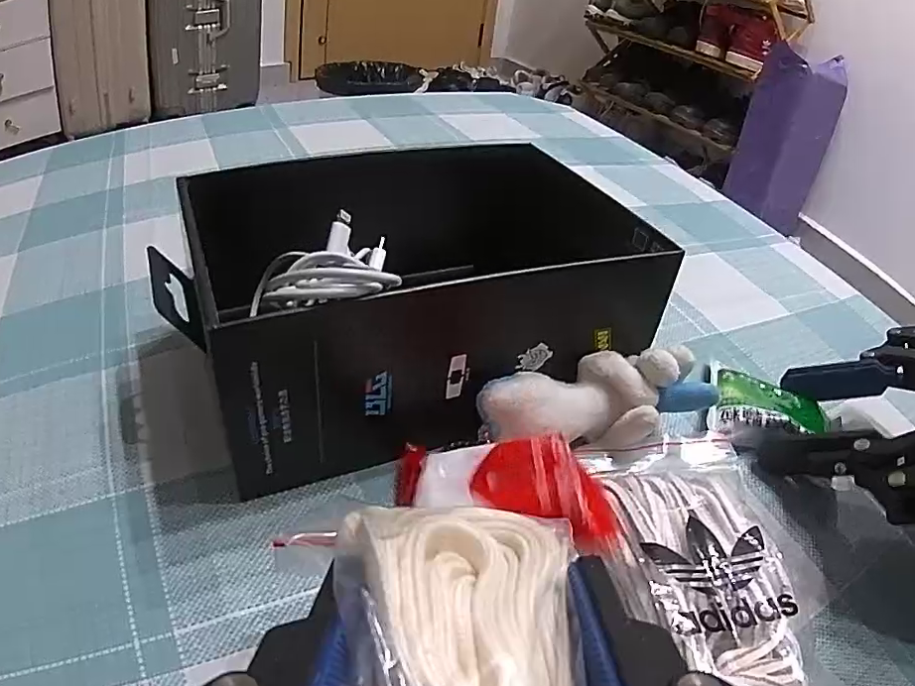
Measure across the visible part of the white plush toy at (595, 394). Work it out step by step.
Real size ≈ 3.6 cm
Edges: (585, 357), (609, 447)
Size in pixels = √((609 − 585)² + (447 − 357)²) = 93 px
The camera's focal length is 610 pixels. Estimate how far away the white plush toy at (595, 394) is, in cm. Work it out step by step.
Distance from the camera = focal length × real size ÷ size in pixels = 610 × 3.6 ÷ 93 = 23.6 cm
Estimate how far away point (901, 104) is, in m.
1.08
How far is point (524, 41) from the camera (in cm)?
230.4
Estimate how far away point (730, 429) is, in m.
0.25
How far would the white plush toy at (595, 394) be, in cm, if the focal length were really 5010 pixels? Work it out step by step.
Distance from the camera = focal length × real size ÷ size in pixels = 5010 × 3.6 ÷ 93 = 193.9 cm
